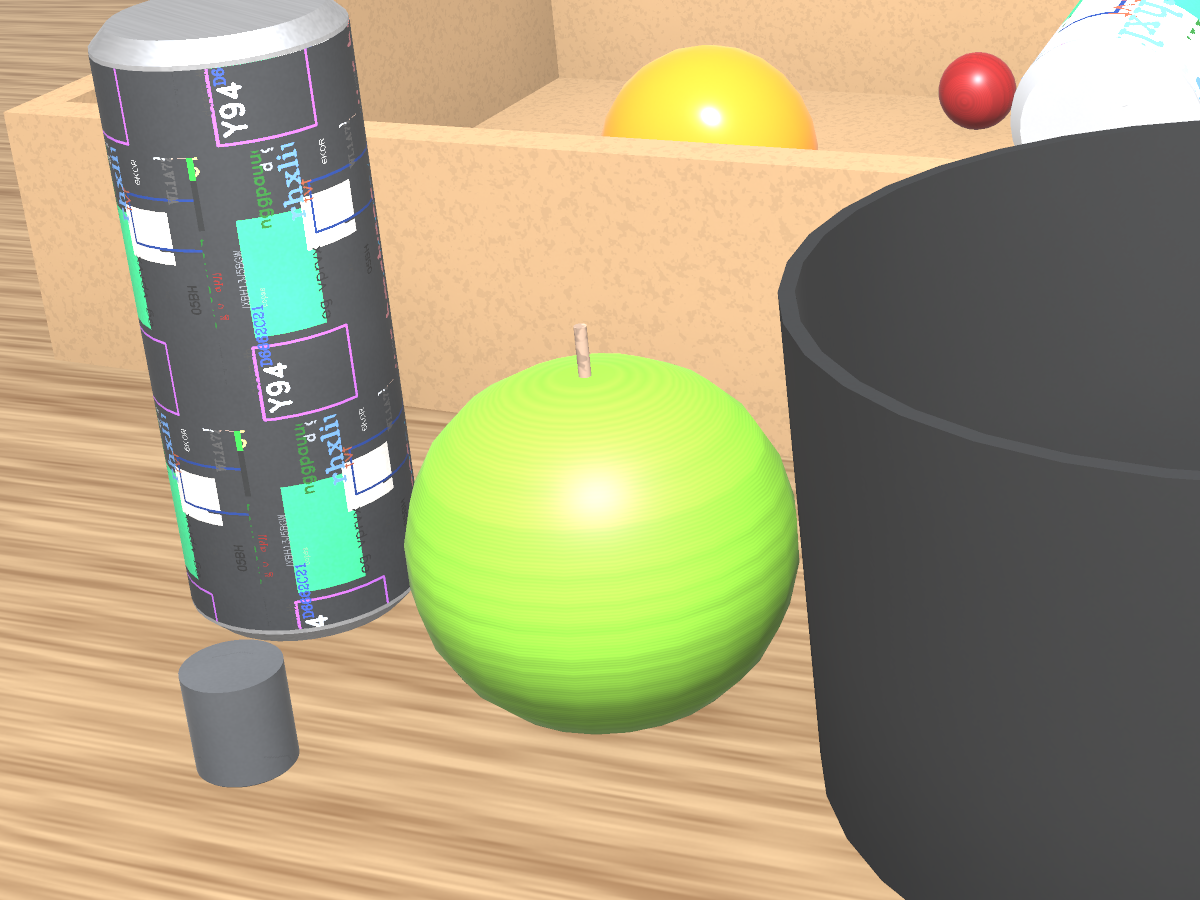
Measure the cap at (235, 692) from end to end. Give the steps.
Actual size ≈ 2.9 cm
Opposite edges: (226, 641), (253, 785)
Apparent size = sqrt((253 - 226)^2 + (785 - 641)^2) = 147 px
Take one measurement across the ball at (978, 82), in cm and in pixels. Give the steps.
Actual size ≈ 2.6 cm
Opposite edges: (966, 128), (986, 53)
Apparent size = sqrt((986 - 966)^2 + (128 - 53)^2) = 78 px
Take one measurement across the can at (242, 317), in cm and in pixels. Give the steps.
Actual size ≈ 5.2 cm
Opposite edges: (141, 332), (388, 297)
Apparent size = sqrt((388 - 141)^2 + (332 - 297)^2) = 249 px
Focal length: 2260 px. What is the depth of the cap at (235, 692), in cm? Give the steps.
Distance = focal length * actual size / apparent size = 2260 * 2.9 / 147 = 44.6 cm
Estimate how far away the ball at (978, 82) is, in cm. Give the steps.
Distance = focal length * actual size / apparent size = 2260 * 2.6 / 78 = 75.3 cm
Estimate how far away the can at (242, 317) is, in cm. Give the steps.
Distance = focal length * actual size / apparent size = 2260 * 5.2 / 249 = 47.2 cm
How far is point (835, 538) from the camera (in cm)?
37.5
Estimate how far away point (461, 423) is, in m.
0.432
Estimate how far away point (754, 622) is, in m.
0.424
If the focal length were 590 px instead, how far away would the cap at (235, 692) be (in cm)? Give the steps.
Distance = focal length * actual size / apparent size = 590 * 2.9 / 147 = 11.6 cm
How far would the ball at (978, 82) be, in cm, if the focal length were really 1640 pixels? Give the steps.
Distance = focal length * actual size / apparent size = 1640 * 2.6 / 78 = 54.7 cm
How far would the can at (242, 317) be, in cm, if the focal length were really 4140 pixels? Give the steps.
Distance = focal length * actual size / apparent size = 4140 * 5.2 / 249 = 86.5 cm
